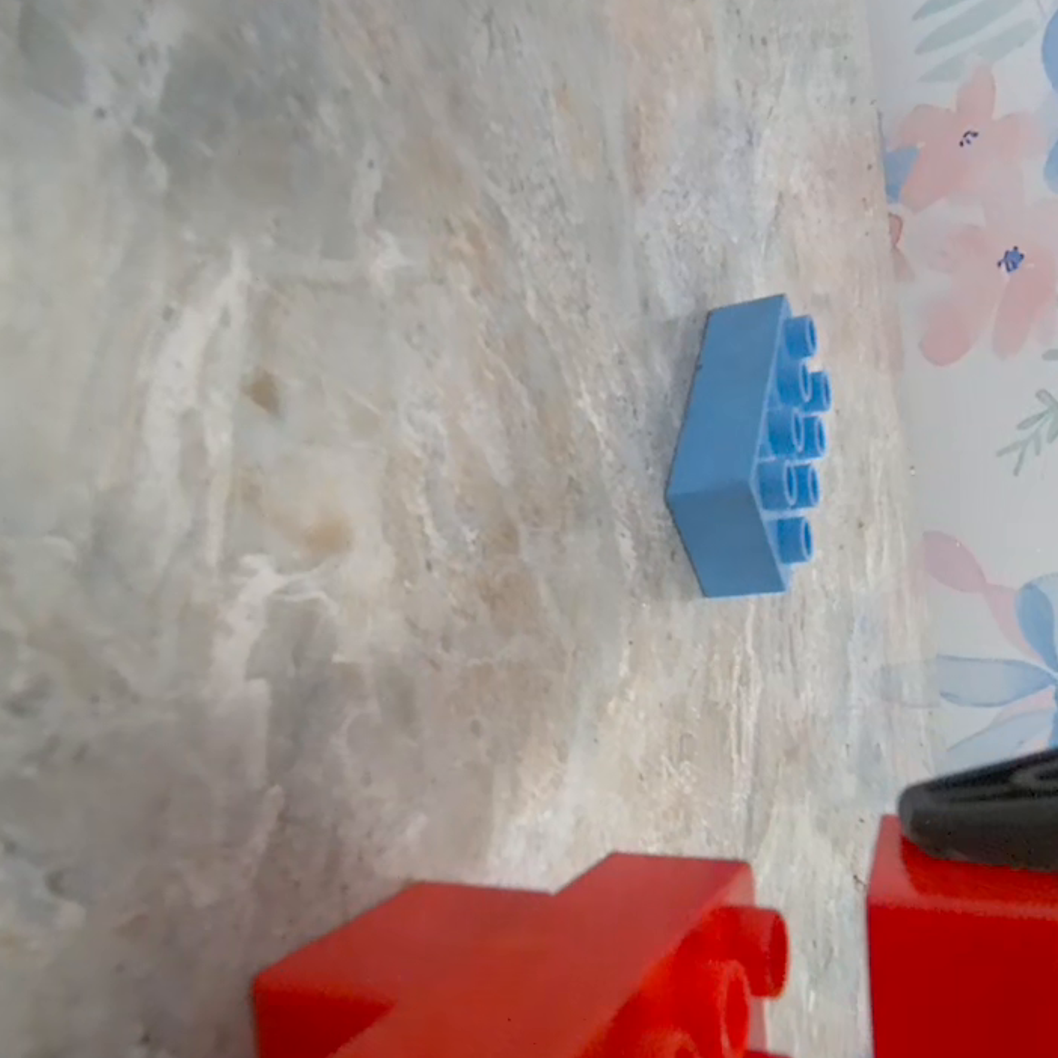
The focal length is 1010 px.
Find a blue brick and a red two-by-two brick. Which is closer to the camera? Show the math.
Blue brick: at (748, 487), depth: about 20.8 cm
Red two-by-two brick: at (507, 1045), depth: about 8.2 cm
Compare the depths: 8.2 < 20.8
Closer to the camera: red two-by-two brick
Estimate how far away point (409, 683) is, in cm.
13.1
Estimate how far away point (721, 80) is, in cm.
27.8
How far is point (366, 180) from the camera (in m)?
0.132
